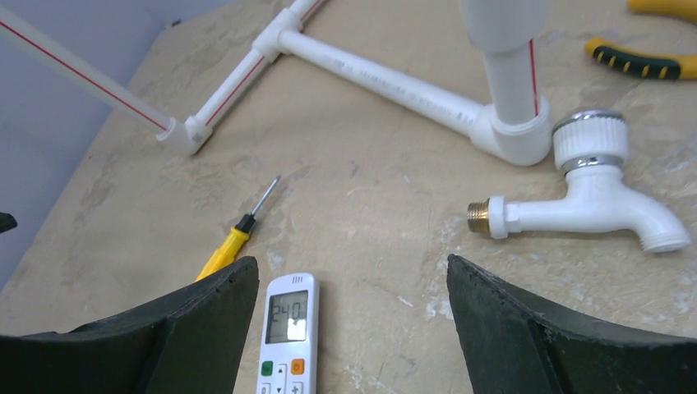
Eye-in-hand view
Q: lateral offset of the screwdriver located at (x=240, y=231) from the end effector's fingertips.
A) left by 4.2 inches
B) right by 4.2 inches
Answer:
A
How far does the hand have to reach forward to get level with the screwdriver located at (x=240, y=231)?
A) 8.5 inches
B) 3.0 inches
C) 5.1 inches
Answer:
C
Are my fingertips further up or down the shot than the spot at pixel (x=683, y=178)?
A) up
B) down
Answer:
B
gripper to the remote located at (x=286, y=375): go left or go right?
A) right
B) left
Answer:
B
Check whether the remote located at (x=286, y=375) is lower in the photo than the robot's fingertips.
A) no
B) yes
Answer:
B
